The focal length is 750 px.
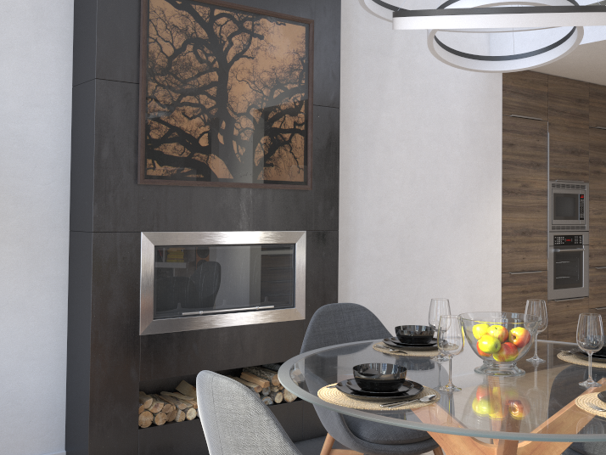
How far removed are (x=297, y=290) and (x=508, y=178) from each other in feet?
7.96

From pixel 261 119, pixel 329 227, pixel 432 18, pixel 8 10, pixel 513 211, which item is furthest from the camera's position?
pixel 513 211

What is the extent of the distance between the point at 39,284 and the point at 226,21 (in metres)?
1.66

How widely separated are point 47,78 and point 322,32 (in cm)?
157

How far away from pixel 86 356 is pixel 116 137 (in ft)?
3.46

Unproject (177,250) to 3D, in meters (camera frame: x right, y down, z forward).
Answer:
(-0.64, 0.12, 3.90)

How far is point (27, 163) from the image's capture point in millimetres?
3751

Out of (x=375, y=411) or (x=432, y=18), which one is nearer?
(x=375, y=411)

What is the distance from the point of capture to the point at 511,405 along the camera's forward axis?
6.89 ft

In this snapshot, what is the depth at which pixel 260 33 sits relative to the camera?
413 cm

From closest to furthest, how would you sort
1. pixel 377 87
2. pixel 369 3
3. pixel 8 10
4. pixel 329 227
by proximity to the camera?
pixel 369 3, pixel 8 10, pixel 329 227, pixel 377 87

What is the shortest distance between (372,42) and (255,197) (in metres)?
1.59

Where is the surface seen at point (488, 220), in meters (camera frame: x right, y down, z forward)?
(1.44, -0.06, 5.78)

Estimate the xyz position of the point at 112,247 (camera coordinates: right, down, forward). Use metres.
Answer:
(-0.92, 0.09, 3.68)

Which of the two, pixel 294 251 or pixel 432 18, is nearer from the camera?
pixel 432 18

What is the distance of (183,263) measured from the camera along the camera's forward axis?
12.9ft

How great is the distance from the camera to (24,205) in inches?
148

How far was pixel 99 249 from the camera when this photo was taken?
3647mm

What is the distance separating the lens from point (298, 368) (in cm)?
259

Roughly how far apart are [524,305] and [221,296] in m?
3.01

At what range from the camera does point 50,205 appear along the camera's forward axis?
3822 millimetres

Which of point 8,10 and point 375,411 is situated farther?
point 8,10

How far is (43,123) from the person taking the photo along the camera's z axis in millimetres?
3791
